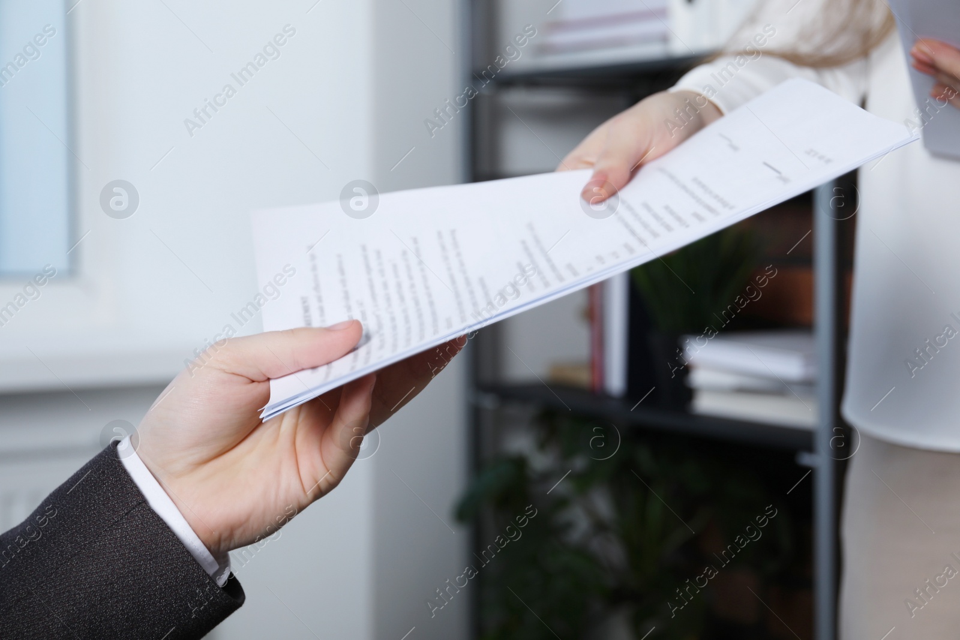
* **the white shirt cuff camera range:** 0.53 m
